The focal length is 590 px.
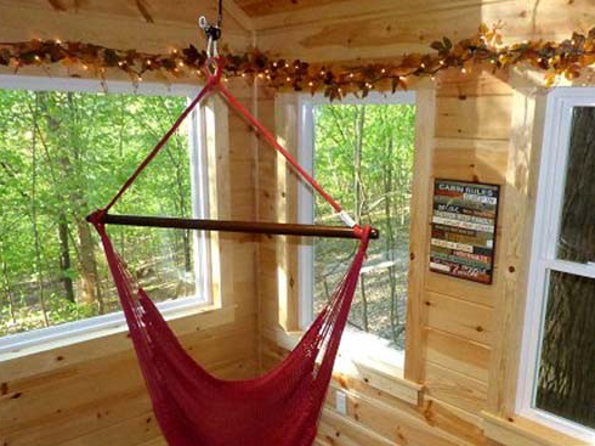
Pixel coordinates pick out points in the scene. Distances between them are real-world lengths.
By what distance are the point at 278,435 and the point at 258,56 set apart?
175 cm

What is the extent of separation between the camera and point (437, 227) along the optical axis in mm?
2333

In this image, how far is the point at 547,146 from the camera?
1978mm

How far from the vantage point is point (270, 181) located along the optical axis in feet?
10.2

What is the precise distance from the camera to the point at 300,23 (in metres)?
2.84

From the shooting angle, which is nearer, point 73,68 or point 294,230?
point 294,230

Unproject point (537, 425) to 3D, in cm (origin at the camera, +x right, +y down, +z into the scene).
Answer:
(90, 76, 209)

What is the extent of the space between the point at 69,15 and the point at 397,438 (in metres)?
2.29

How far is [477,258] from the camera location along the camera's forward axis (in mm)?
2197

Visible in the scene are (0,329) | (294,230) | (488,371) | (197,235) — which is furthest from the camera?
(197,235)

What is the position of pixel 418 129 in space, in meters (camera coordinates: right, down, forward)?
(0.49, -0.37, 2.36)

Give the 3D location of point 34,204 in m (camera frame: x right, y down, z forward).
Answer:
(-1.17, -0.07, 2.74)

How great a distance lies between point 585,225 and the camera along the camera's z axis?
2.04 m

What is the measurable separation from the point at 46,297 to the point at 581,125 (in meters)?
2.38

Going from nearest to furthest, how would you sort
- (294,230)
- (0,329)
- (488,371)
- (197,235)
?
(294,230) → (488,371) → (0,329) → (197,235)

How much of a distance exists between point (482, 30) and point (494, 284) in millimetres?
909

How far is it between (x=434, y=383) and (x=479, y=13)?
146 centimetres

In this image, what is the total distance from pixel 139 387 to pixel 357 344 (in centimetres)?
111

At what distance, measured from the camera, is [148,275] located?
3095mm

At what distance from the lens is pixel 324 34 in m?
2.72

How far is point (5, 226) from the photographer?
2677 millimetres

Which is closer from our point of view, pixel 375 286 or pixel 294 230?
pixel 294 230

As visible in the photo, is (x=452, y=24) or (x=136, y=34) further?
(x=136, y=34)
